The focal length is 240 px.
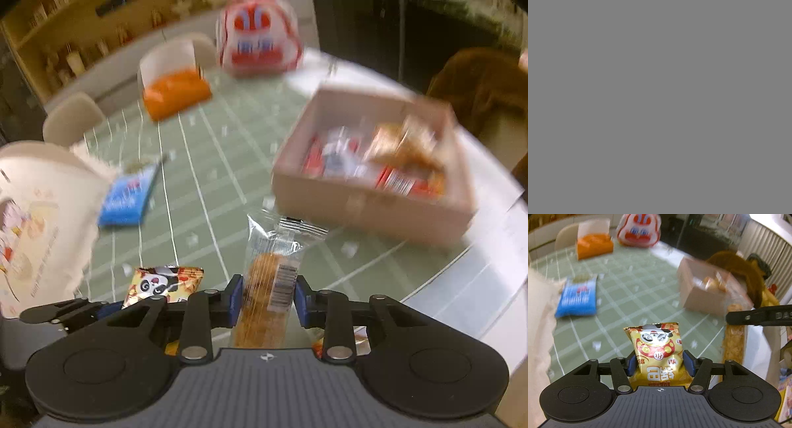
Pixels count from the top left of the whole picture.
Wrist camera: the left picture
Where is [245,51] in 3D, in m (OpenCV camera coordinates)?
(-0.052, -0.405, 0.479)

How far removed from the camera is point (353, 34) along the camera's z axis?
5.849 ft

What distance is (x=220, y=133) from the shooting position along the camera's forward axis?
41.3 cm

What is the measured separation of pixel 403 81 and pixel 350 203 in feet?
8.14

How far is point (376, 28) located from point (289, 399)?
250.9 centimetres

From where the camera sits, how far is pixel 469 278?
0.625 ft

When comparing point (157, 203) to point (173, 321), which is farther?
point (157, 203)

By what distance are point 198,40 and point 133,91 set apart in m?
0.53

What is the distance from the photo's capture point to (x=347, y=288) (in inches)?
8.66

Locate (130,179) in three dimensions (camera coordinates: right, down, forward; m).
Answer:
(-0.232, -0.073, 0.364)

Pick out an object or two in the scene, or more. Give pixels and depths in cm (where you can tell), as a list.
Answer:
- cream bag [36, 217]
- pink box [363, 204]: 20.4 cm
- clear-wrapped golden biscuit bar [268, 283]

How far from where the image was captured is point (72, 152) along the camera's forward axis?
538mm

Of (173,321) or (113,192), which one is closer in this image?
(173,321)

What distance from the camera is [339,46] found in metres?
2.06

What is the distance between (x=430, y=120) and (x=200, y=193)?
35.1cm

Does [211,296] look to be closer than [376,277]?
Yes

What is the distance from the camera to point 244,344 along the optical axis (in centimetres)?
11.5

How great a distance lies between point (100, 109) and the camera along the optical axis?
1060 mm
